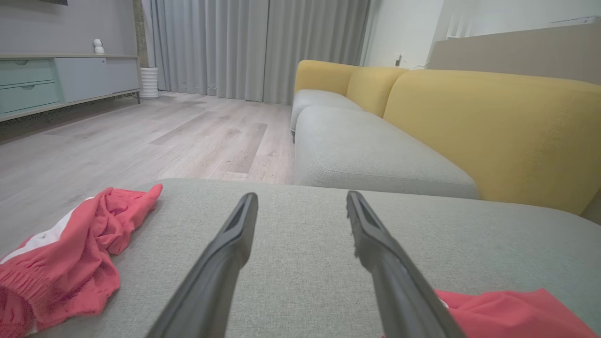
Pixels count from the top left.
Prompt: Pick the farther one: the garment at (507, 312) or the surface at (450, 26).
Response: The surface at (450, 26).

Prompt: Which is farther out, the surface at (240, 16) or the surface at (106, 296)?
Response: The surface at (240, 16).

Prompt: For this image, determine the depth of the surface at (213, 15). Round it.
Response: 3.2 m.

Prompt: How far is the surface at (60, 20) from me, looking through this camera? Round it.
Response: 1.8 m.

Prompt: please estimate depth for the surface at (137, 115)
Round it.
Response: 2.1 m.

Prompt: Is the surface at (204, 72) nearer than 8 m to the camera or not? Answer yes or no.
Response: Yes.

